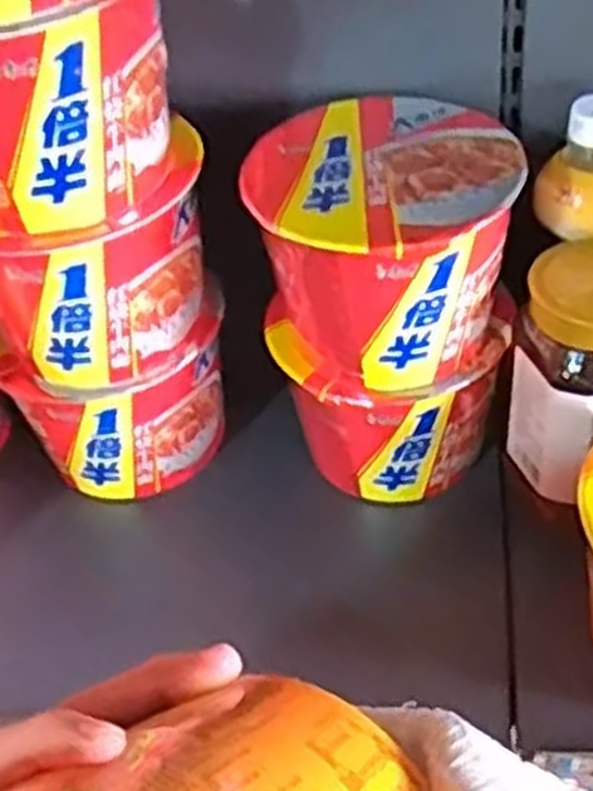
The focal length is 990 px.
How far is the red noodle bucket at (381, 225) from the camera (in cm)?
53.1
